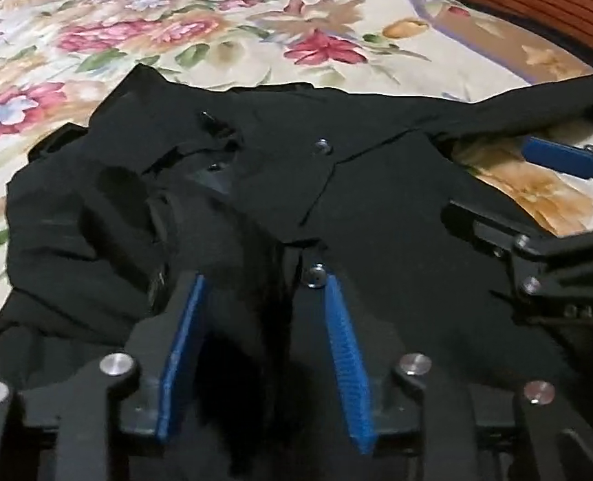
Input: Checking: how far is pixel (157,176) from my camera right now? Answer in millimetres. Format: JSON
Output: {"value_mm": 409}
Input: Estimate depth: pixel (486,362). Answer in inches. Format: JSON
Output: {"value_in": 10.3}
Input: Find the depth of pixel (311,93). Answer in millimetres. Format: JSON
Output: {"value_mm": 489}
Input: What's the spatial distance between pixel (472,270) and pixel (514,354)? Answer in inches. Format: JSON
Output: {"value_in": 3.2}
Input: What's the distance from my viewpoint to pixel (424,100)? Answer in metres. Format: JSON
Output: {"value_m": 0.455}
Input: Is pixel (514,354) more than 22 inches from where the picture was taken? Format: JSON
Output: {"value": false}
